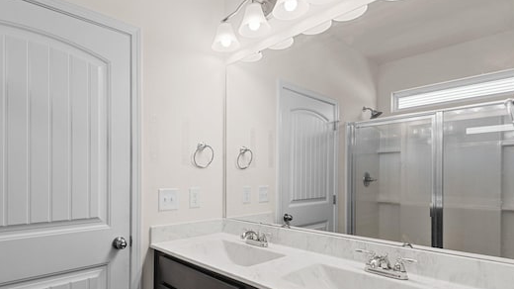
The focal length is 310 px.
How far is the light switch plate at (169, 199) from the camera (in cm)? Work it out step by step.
Opposite edges: (168, 188), (168, 210)
Real size ≈ 12.8 cm
Apparent size = 210 − 188 = 22 px
Depth = focal length × real size ÷ apparent size = 310 × 12.8 ÷ 22 = 180.4 cm
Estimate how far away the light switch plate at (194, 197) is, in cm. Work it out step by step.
Opposite edges: (194, 187), (194, 208)
Real size ≈ 12.9 cm
Apparent size = 208 − 187 = 21 px
Depth = focal length × real size ÷ apparent size = 310 × 12.9 ÷ 21 = 190.4 cm
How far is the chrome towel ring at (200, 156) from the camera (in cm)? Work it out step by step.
Opposite edges: (203, 143), (203, 169)
Real size ≈ 16.1 cm
Apparent size = 169 − 143 = 26 px
Depth = focal length × real size ÷ apparent size = 310 × 16.1 ÷ 26 = 192.0 cm
